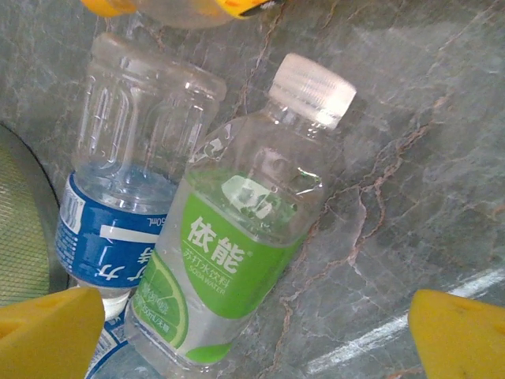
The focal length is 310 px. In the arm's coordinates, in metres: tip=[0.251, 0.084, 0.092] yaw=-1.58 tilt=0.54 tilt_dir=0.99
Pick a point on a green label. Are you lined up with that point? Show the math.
Green label: at (232, 270)
Where the gripper would land: (323, 231)
Offset right in the image: about -0.021 m
Offset up in the image: about -0.002 m
Image right, in the arm's axes = (cos(yaw), sin(yaw)) = (cos(-1.58), sin(-1.58)) = (-0.009, -1.000)
Image up, in the arm's axes = (-sin(yaw), cos(yaw)) = (1.000, -0.009)
Move = offset right * image right + offset up * image up = -0.021 * (-0.009, -1.000) + (-0.002) * (1.000, -0.009) = (-0.002, 0.021) m
New position = tip + move = (0.251, 0.084) + (-0.002, 0.021) = (0.249, 0.105) m
Distance to move = sqrt((-0.002)^2 + 0.021^2) = 0.021 m
Lined up (within 0.02 m)? 0.021 >= 0.02, so no
